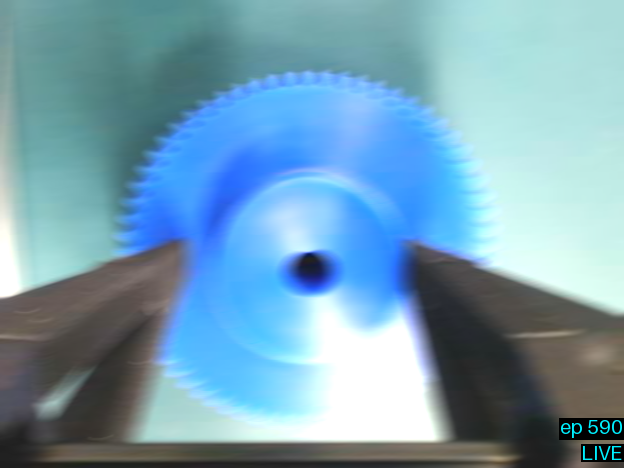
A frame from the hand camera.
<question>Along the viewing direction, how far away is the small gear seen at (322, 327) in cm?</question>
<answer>15.7 cm</answer>
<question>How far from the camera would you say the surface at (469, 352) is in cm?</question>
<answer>11.0 cm</answer>
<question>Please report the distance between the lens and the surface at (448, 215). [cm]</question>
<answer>15.7 cm</answer>
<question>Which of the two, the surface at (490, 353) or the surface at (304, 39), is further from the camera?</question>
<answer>the surface at (304, 39)</answer>
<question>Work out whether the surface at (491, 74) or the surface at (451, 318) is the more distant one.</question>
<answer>the surface at (491, 74)</answer>
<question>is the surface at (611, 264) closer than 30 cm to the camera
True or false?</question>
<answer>true</answer>
